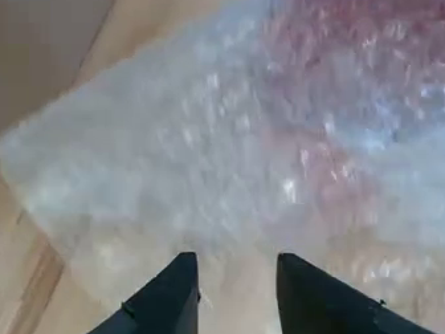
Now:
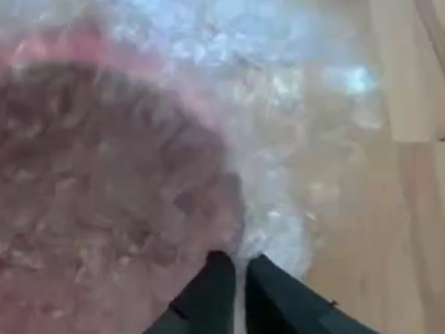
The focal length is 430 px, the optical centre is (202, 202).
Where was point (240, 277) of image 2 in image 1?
on the gripper
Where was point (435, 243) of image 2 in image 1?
out of view
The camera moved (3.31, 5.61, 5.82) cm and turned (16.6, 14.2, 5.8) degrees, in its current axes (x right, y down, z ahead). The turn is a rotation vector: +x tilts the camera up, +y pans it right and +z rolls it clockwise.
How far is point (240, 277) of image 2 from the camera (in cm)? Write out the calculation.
In image 1: it moves with the camera, so can't triangulate
Depth by eye ≈ 9.4 cm
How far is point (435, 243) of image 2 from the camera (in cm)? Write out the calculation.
In image 1: out of view, so can't triangulate
Depth by eye ≈ 15.6 cm
